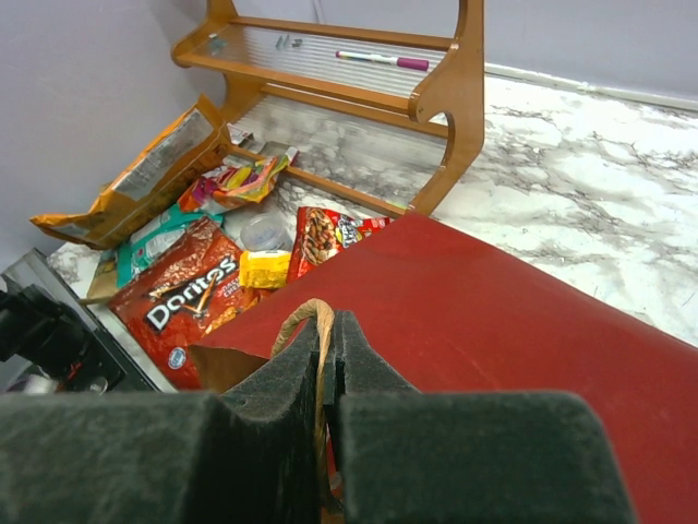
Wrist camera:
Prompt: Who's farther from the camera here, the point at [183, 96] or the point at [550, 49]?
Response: point at [183, 96]

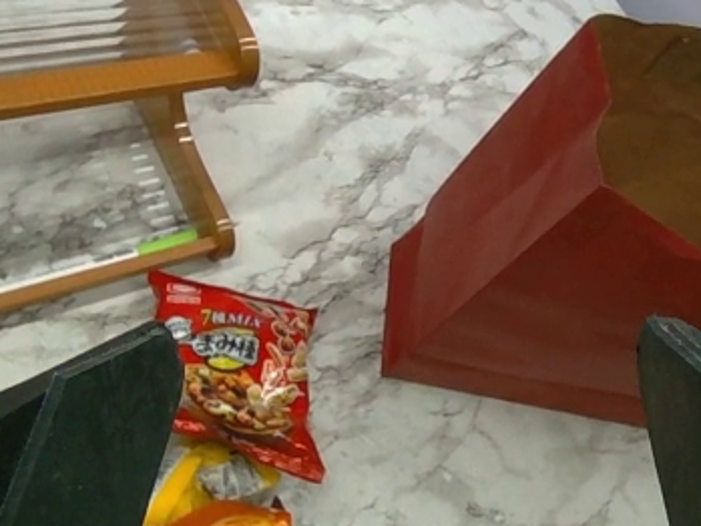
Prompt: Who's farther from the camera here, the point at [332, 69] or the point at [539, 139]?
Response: point at [332, 69]

